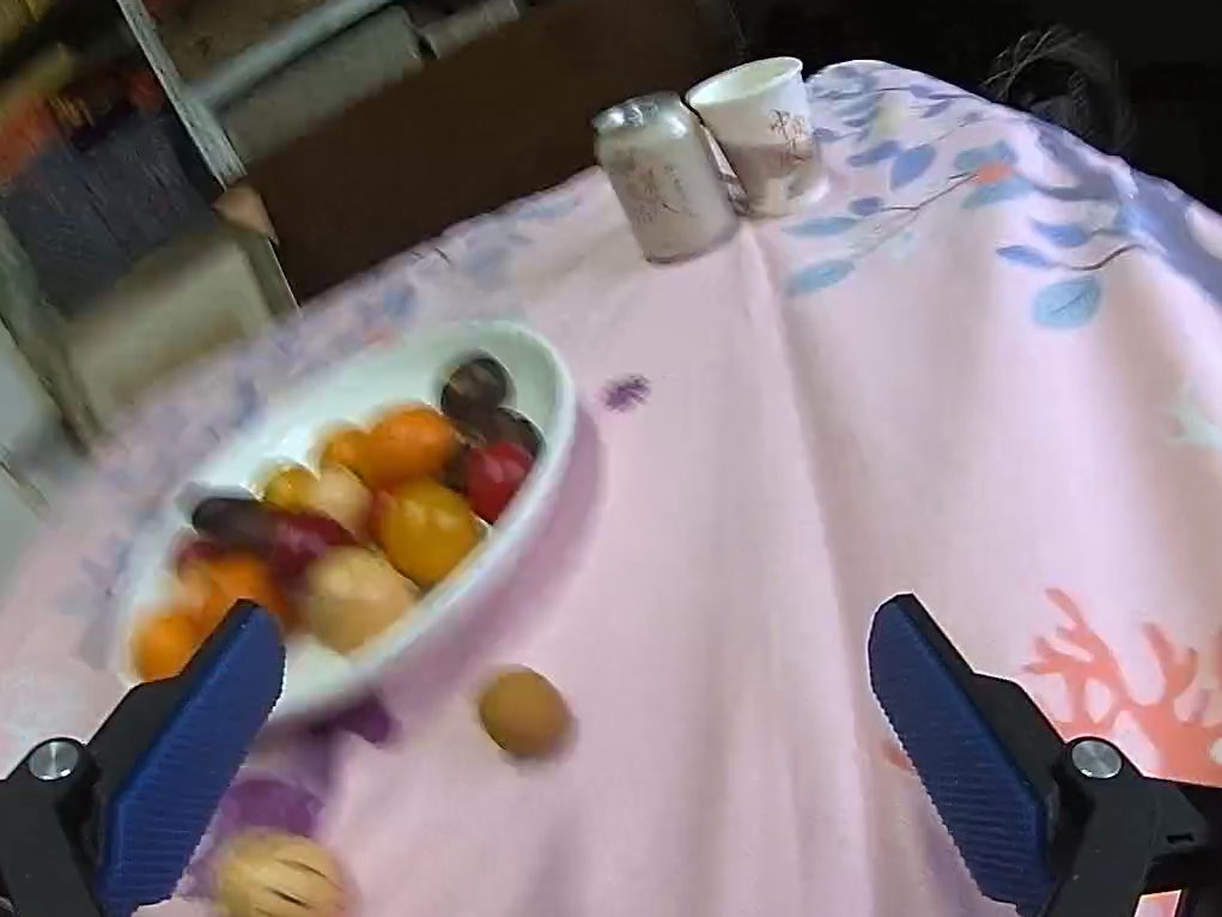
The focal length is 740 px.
- How far should the jaws open to grab the can at pixel 650,145?
Options: 0.09 m | 0.06 m
- 0.06 m
- If you stretched a string from the can at pixel 650,145 straight to the tomato at pixel 498,469, how long would it be?
Options: 0.11 m | 0.05 m | 0.23 m | 0.03 m
- 0.23 m
